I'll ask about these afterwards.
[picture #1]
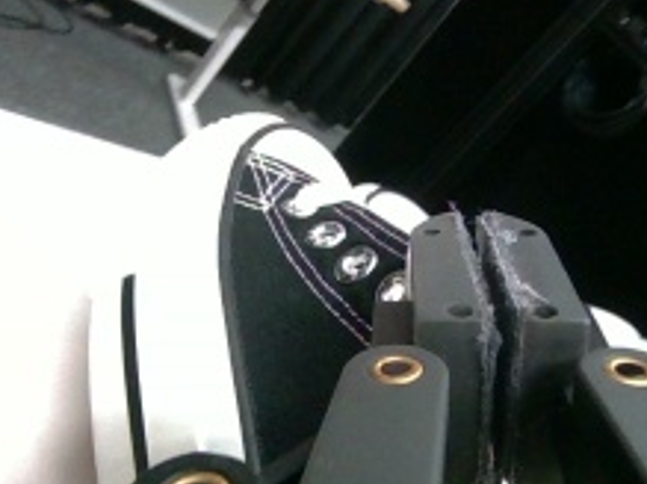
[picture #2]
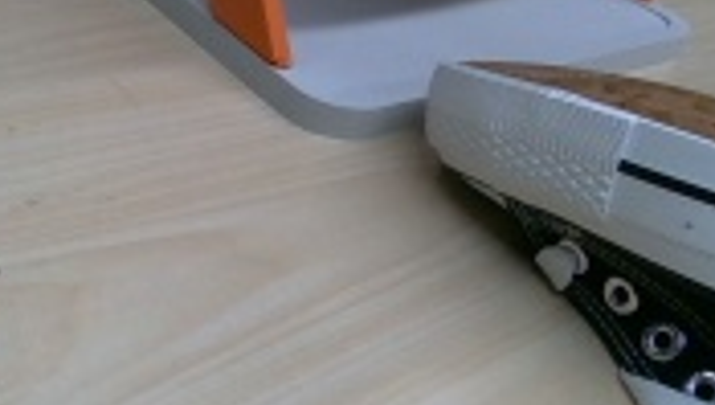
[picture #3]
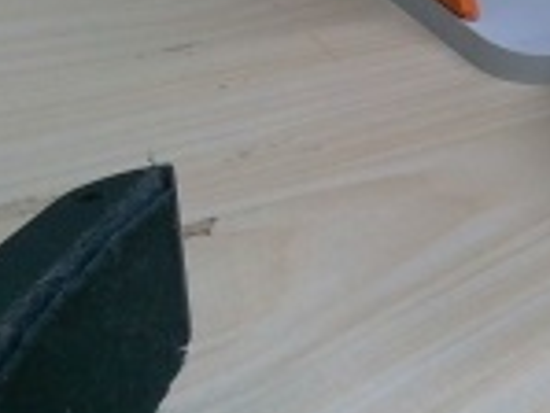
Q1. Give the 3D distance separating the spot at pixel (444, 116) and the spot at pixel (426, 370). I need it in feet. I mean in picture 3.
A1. 0.3 ft

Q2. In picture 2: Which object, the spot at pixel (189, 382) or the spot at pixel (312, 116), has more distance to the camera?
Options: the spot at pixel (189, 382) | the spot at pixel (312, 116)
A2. the spot at pixel (312, 116)

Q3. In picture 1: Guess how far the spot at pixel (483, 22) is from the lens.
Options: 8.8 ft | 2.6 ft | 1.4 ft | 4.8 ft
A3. 4.8 ft

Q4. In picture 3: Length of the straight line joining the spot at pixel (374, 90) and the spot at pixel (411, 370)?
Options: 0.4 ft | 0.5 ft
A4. 0.4 ft

